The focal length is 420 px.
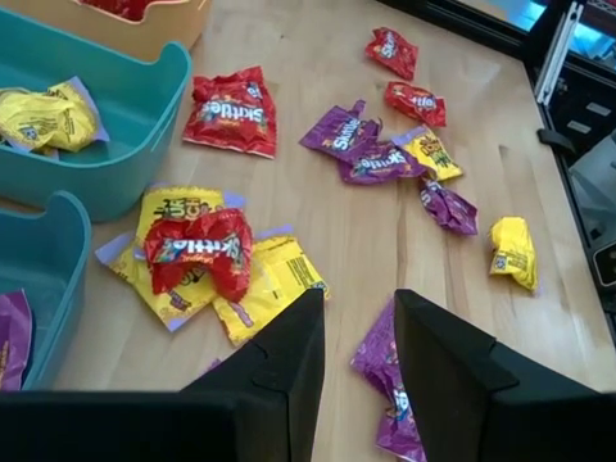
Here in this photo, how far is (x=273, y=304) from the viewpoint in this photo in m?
0.296

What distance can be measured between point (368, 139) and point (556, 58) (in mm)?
419

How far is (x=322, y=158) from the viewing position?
0.408 metres

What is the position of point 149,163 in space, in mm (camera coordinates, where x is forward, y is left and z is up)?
(286, 106, 45)

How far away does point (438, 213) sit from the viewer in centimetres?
40.1

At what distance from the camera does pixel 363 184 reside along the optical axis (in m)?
0.404

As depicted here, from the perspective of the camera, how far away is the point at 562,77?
2.309 ft

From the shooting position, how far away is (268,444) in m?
0.045

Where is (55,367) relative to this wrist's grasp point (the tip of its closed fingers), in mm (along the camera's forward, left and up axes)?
(108, 144, -50)

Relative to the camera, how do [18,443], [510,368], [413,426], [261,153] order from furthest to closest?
[261,153]
[413,426]
[510,368]
[18,443]

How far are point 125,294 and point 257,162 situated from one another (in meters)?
0.163

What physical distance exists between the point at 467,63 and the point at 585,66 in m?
0.271

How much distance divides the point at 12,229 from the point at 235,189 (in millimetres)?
160

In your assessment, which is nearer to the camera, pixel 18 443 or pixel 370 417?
pixel 18 443

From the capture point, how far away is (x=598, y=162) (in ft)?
5.990

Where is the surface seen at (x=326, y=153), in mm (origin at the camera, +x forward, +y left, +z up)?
(413, -19, 77)

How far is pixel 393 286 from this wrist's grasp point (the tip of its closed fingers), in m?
0.246

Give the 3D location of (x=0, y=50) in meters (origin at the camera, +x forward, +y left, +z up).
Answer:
(0.341, 0.244, 0.143)

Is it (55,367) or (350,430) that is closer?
(55,367)

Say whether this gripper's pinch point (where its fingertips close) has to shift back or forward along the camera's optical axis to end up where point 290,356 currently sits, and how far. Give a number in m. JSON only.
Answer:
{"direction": "back", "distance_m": 0.041}

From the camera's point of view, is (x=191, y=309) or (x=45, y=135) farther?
(x=45, y=135)

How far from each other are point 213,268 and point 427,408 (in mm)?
212

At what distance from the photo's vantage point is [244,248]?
0.292 metres

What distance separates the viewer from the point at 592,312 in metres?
0.399

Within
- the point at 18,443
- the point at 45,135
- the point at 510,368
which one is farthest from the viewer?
the point at 45,135

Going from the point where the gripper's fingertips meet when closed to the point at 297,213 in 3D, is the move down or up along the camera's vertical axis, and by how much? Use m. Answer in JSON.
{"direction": "up", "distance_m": 0.035}

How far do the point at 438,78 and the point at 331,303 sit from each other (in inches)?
15.44
